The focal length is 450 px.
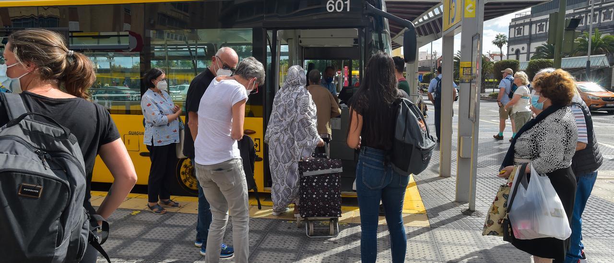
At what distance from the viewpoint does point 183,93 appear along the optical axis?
568 centimetres

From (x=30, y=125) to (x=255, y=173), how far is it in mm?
4139

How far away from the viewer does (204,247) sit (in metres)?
4.09

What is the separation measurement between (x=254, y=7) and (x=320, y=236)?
2.82 meters

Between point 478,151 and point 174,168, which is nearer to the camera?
point 174,168

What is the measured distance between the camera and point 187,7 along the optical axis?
219 inches

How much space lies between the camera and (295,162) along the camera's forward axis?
4.95 m

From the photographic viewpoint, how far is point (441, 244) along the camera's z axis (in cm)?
439

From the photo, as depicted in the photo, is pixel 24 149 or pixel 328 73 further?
pixel 328 73

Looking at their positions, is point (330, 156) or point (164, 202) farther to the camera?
point (330, 156)

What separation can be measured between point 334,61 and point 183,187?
16.9ft

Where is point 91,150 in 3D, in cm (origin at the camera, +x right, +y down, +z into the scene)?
(-89, 8, 183)

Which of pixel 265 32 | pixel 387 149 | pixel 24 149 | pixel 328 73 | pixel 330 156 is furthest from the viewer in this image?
pixel 328 73

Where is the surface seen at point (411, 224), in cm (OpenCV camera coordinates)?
(117, 104, 498)

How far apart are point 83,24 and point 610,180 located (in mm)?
8244

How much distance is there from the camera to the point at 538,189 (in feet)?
10.2

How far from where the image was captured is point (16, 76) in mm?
1724

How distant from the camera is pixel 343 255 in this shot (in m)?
4.13

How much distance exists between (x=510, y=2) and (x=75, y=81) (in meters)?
8.09

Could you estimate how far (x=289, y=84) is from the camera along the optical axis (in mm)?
4824

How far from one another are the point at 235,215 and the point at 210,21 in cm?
302

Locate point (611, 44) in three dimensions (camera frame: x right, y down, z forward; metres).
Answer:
(35.81, -10.19, 52.44)

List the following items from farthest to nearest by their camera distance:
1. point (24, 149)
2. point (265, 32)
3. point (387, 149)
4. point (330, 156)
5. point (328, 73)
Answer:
point (328, 73) > point (330, 156) > point (265, 32) > point (387, 149) > point (24, 149)
